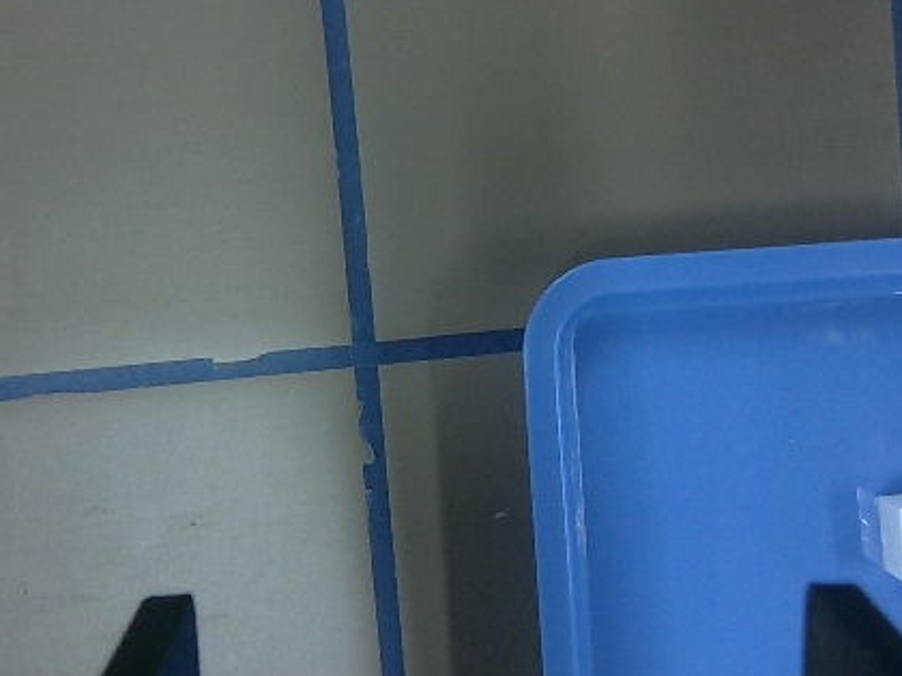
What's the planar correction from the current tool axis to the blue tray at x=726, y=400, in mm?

Go 118 mm to the right and 34 mm down.

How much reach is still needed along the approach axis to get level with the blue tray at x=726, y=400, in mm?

Roughly 262 mm.

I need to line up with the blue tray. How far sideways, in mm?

Estimate: 118 mm to the right.

